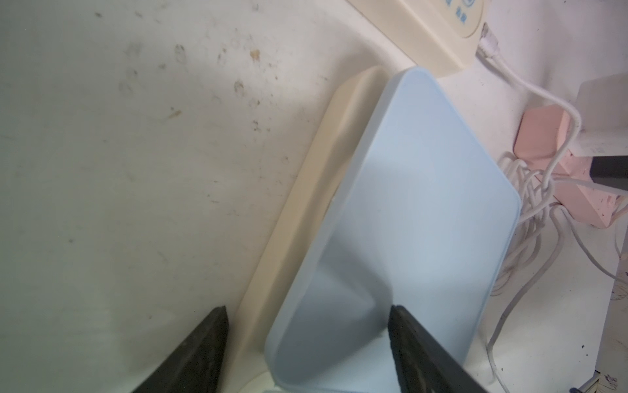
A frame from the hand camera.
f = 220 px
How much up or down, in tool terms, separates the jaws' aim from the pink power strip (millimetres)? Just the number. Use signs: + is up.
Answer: 52
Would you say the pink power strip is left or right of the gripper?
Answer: right
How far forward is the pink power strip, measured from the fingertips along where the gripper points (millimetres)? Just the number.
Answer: 121
